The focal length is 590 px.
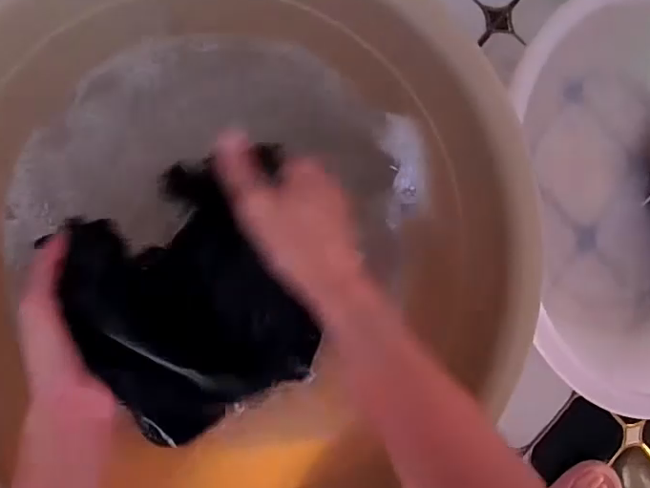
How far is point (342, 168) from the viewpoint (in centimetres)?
46.3

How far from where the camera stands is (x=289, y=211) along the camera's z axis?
1.069 ft

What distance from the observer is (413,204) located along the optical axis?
0.448 metres

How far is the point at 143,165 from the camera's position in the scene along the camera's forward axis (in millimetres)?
446

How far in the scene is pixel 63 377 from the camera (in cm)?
30.1

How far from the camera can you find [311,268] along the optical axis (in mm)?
318

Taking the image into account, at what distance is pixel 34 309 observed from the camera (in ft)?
0.992
